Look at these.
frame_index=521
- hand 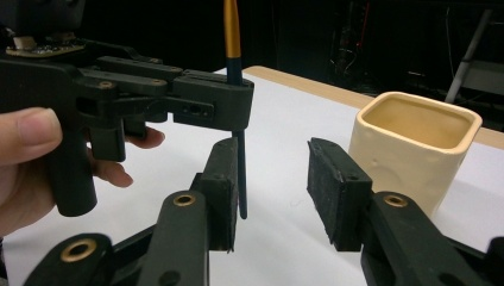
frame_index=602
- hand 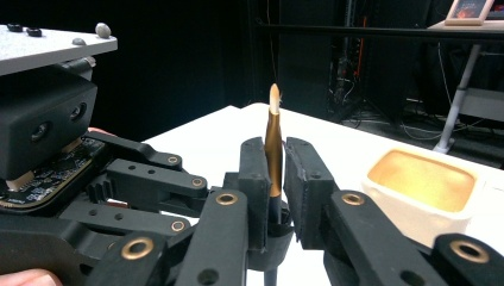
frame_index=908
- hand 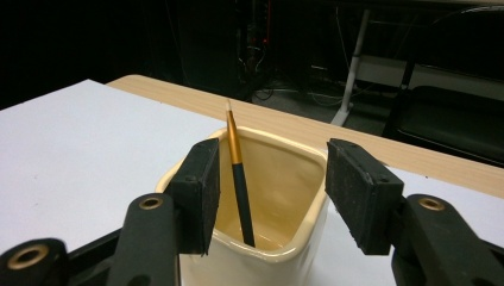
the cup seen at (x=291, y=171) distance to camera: 17.3cm
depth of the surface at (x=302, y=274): 12.8cm
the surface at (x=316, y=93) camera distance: 194.1cm
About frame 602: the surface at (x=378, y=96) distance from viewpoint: 192.6cm
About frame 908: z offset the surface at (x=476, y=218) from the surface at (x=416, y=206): 18.2cm
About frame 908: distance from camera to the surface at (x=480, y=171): 32.9cm
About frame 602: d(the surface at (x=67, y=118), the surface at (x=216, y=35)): 156.4cm
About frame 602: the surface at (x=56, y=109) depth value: 9.9cm
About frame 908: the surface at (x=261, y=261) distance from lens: 10.1cm
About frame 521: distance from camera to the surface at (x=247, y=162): 35.2cm
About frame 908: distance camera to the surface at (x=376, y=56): 143.7cm
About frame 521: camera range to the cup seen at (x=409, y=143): 19.0cm
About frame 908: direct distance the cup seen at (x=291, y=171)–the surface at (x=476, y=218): 20.9cm
